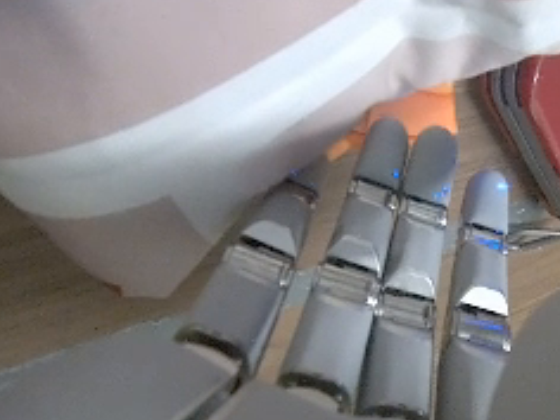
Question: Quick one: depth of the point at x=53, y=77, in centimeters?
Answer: 13.2 cm

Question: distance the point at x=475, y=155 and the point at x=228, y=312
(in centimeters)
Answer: 17.5 cm

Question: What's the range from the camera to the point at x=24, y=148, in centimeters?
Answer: 14.1 cm

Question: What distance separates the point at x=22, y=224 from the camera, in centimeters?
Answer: 20.2 cm

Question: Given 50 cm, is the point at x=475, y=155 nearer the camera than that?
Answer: yes

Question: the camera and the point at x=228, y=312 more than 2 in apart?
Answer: yes

